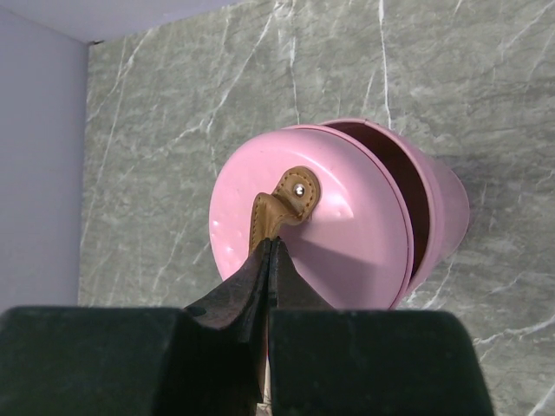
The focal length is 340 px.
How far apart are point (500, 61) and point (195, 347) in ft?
1.06

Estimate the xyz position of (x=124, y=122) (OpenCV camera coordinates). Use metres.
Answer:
(-0.260, -0.137, 0.553)

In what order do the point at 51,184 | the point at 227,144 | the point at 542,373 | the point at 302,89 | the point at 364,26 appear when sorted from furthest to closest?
the point at 51,184
the point at 227,144
the point at 302,89
the point at 364,26
the point at 542,373

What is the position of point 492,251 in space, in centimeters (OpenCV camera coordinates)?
(16.9, 3.7, 27.3)

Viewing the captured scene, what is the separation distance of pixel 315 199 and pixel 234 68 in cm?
34.2

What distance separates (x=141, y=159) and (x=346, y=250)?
0.47m

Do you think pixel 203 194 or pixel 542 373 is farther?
pixel 203 194

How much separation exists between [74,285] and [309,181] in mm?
685

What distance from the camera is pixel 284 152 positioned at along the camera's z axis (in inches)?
5.71

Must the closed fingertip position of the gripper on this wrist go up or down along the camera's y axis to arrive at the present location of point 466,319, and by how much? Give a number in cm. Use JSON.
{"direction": "down", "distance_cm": 7.7}

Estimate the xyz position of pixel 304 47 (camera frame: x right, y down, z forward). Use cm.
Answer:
(2.3, -17.2, 36.7)

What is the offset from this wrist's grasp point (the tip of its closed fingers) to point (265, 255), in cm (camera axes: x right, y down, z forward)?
(-0.1, -0.1, -2.5)

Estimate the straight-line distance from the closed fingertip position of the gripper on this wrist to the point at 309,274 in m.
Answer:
0.02

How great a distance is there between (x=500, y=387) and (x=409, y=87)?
0.865ft

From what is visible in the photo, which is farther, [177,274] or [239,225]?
[177,274]

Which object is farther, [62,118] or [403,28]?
[62,118]

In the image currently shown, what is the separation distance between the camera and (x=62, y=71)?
609mm

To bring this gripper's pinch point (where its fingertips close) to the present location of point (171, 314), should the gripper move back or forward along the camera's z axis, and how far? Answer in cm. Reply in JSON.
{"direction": "back", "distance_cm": 11.5}

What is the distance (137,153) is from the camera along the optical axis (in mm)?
534

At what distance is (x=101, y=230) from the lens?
0.59 m

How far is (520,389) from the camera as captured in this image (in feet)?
0.87

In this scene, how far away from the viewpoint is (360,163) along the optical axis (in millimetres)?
137

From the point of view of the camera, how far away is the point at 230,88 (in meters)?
0.43

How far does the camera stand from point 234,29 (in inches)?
16.60

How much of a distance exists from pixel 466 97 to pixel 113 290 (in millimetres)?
581

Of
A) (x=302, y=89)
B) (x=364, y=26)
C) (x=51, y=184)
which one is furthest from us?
(x=51, y=184)

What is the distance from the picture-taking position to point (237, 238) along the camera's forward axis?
0.17 meters
